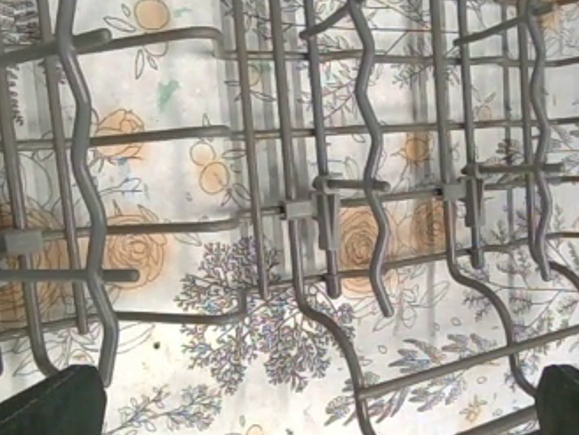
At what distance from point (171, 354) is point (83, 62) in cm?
10.6

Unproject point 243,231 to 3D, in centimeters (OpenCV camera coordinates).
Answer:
(-1.7, 0.6, 29.3)

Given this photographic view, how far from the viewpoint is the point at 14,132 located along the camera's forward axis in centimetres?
24.6

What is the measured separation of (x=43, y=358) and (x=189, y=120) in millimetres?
97

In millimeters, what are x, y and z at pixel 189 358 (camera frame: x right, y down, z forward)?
(-37, 53, 281)

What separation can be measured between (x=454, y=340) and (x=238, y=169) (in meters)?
0.144

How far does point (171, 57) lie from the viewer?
10.83 inches

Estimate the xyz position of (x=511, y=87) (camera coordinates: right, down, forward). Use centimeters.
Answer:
(11.1, -6.5, 37.8)

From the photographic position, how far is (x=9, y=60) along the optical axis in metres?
0.244

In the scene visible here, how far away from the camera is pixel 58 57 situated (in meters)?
0.236

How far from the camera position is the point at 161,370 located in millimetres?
274

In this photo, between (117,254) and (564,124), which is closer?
(117,254)

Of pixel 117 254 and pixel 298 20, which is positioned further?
pixel 298 20

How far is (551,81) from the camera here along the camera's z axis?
0.396m

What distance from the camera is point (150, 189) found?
0.271 m

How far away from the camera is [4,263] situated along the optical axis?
0.770ft

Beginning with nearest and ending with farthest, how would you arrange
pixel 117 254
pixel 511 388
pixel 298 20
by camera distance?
pixel 117 254, pixel 298 20, pixel 511 388

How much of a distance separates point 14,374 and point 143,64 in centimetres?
11.2

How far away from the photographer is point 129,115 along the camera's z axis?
26.6 centimetres

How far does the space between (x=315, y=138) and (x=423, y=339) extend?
0.364 ft

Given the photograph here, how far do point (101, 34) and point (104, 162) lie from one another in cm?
4.6

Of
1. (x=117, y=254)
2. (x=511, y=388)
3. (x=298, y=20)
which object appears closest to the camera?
(x=117, y=254)
